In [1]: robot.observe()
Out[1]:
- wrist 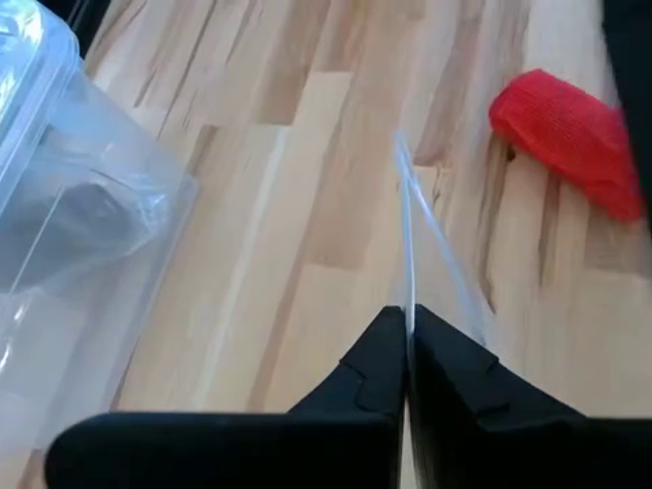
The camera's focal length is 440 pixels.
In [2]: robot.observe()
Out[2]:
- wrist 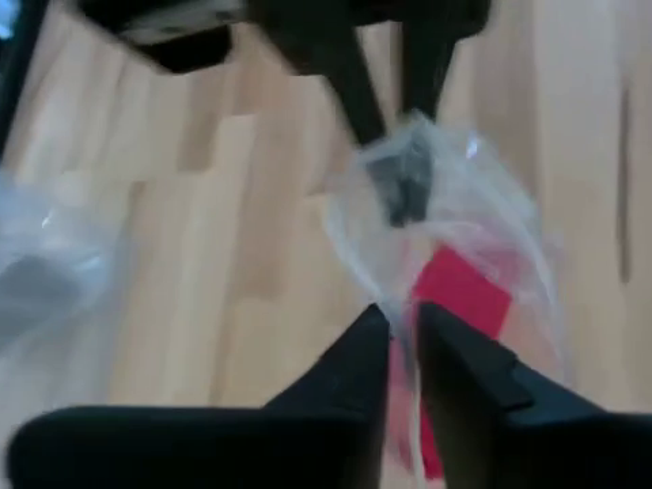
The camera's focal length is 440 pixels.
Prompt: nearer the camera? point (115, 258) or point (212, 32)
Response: point (212, 32)

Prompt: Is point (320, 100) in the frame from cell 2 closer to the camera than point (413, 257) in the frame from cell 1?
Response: no

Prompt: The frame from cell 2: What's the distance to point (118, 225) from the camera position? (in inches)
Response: around 15.8 inches

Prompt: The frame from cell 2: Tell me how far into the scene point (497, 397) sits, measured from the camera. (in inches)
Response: around 2.3 inches

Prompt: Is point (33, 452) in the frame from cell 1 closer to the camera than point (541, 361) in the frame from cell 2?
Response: no

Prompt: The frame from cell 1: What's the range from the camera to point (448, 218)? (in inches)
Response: around 11.3 inches

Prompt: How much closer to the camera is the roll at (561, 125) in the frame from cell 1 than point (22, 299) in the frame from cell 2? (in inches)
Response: 2.5 inches

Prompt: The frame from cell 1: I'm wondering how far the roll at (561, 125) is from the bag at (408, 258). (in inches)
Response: around 4.8 inches

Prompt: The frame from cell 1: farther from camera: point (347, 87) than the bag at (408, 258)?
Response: yes

